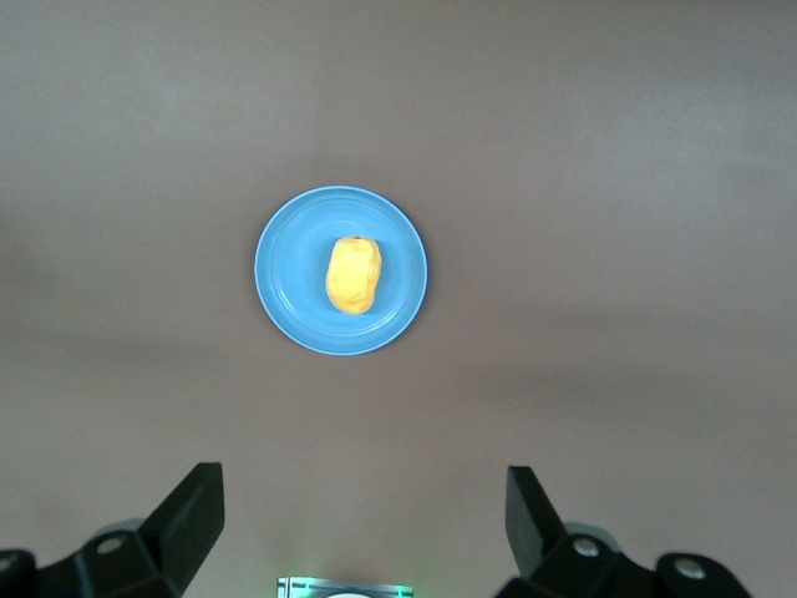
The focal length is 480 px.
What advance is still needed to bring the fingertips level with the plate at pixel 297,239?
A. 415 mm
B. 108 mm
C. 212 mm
A. 415 mm

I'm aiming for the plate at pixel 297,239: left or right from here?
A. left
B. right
A. left

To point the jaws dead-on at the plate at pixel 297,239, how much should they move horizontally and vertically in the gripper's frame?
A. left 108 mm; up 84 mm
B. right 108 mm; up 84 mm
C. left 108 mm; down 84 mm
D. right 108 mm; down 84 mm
A. left 108 mm; up 84 mm

